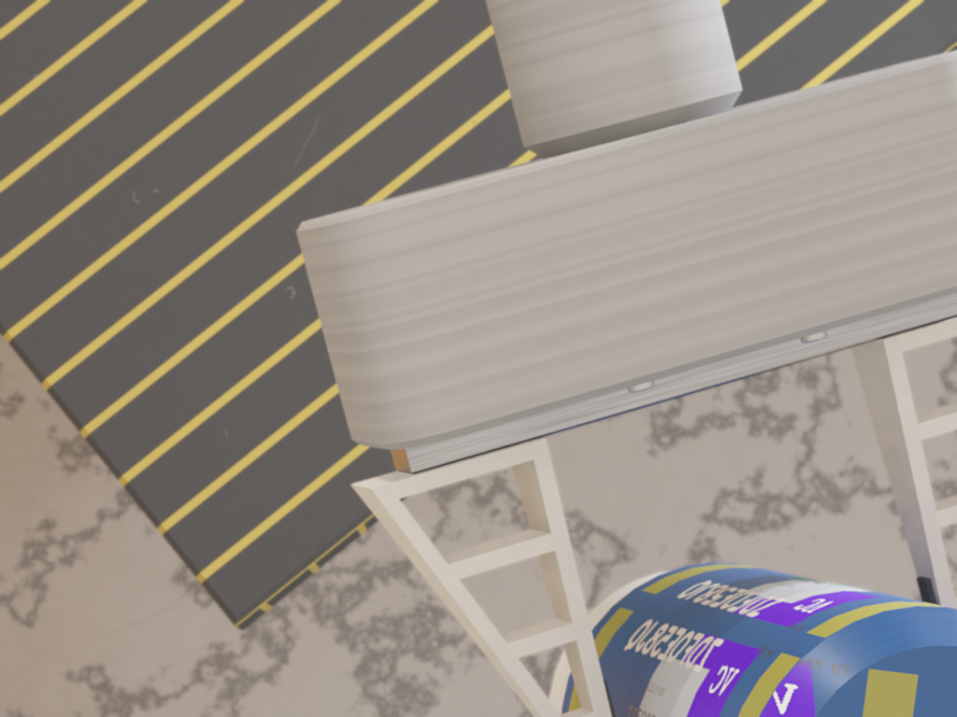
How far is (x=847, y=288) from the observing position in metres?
0.528

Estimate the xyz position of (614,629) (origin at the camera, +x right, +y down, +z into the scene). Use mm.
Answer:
(27, 53, 577)

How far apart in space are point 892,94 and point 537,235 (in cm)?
7.1

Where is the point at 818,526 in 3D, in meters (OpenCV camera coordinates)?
(0.189, 0.094, 1.638)

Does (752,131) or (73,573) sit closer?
(752,131)

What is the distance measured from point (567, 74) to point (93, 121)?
1.184 ft

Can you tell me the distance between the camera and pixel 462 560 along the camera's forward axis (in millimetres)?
528

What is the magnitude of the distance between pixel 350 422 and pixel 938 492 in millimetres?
1139

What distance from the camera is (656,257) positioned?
518 millimetres

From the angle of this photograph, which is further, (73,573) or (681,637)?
(73,573)

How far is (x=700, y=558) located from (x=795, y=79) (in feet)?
2.622

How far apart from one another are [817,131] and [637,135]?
0.033 meters

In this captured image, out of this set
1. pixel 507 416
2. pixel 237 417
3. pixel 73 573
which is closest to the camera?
pixel 507 416

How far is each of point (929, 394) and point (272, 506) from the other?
2.824 ft

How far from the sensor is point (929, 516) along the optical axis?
552mm

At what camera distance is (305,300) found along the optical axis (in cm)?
85.4

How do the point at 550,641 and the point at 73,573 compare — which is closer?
the point at 550,641

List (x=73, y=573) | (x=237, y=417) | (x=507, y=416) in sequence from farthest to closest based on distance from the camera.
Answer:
1. (x=73, y=573)
2. (x=237, y=417)
3. (x=507, y=416)

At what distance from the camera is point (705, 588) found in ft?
1.845

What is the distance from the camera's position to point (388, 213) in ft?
1.662

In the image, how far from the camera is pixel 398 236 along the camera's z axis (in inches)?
19.96

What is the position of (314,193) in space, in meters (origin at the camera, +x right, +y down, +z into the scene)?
(-0.048, -0.048, 0.858)

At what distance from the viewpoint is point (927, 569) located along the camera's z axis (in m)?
0.556
